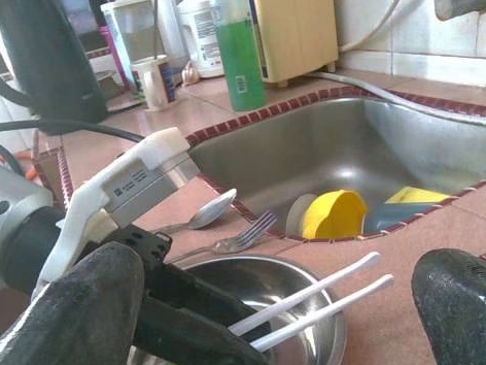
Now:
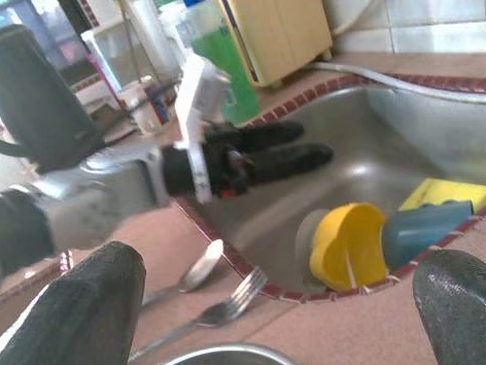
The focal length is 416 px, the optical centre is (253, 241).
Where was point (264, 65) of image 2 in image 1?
[275, 64]
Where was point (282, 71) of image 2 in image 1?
[290, 73]
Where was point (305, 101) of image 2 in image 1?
[308, 102]
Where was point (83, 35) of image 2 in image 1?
[103, 6]
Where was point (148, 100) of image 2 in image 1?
[160, 76]
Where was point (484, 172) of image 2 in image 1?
[456, 185]
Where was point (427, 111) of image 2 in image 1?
[416, 126]
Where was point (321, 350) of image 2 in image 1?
[321, 274]
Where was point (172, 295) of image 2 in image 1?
[182, 230]
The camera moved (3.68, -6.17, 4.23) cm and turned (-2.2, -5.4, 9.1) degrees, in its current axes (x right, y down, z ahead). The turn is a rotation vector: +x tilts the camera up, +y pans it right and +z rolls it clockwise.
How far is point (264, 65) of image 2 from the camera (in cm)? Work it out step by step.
Match in image 1: (275, 64)
Lens distortion: small
Without the rotation = (275, 64) rotated by (2.2, 5.4, -9.1) degrees = (285, 39)
Shift in y = 39 − 65 = -26 px
Pixels from centre = 39 − 241 = -202 px
Depth = (focal length × move down − pixels from centre × move ahead) ÷ shift = (416 × (-6.17) − (-202) × 4.23) ÷ (-26) = (-2566.72 − (-854.46)) ÷ (-26) = -1712.26 ÷ (-26) = 65.9 cm
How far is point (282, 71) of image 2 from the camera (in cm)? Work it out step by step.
Match in image 1: (290, 73)
Lens distortion: small
Without the rotation = (290, 73) rotated by (2.2, 5.4, -9.1) degrees = (302, 45)
Shift in y = 45 − 71 = -26 px
Pixels from centre = 45 − 241 = -196 px
Depth = (focal length × move down − pixels from centre × move ahead) ÷ shift = (416 × (-6.17) − (-196) × 4.23) ÷ (-26) = (-2566.72 − (-829.08)) ÷ (-26) = -1737.64 ÷ (-26) = 66.8 cm
